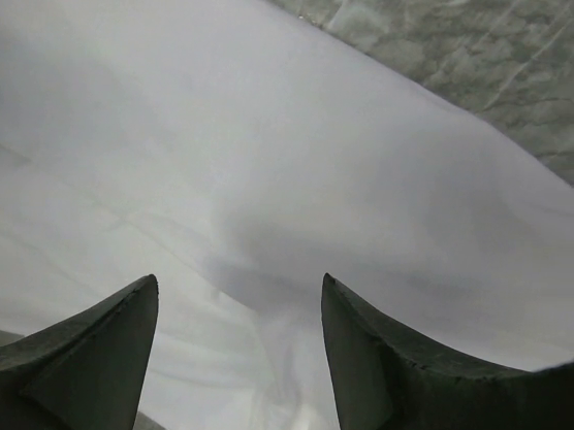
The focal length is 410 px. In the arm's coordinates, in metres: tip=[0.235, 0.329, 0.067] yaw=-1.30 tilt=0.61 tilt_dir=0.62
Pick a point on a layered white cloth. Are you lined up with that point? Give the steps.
Layered white cloth: pixel (109, 138)
Where the gripper would land if it went straight down: (266, 245)
Offset right in the picture ≈ -0.079 m
Offset up in the picture ≈ 0.050 m
Picture right, in the arm's axes = (cos(yaw), sin(yaw)) = (cos(-1.30), sin(-1.30)) = (0.267, -0.964)
Picture up, in the arm's axes = (-sin(yaw), cos(yaw)) = (0.964, 0.267)
Move = offset right · picture right + offset up · picture up = -0.079 · (0.267, -0.964) + 0.050 · (0.964, 0.267) = (0.027, 0.090) m
Goal = tip + move = (0.235, 0.329) + (0.027, 0.090) = (0.262, 0.419) m
Length of the move = √(0.027² + 0.090²) = 0.094 m
Lined up (within 0.02 m)? 0.094 ≥ 0.02, so no
